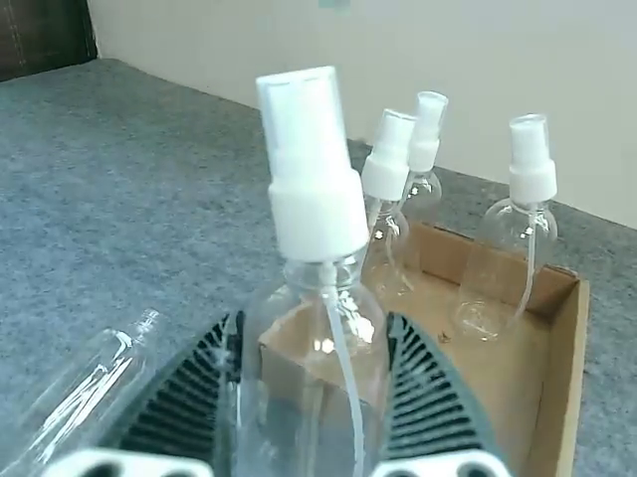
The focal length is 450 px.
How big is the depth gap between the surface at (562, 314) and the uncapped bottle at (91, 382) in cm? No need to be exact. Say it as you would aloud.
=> Four centimetres.
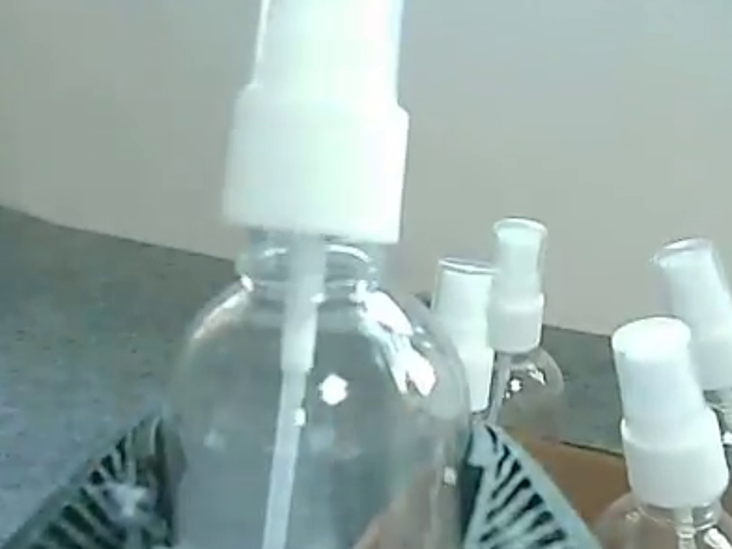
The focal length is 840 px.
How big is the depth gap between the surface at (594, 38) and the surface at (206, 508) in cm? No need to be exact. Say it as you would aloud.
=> Thirty-three centimetres.
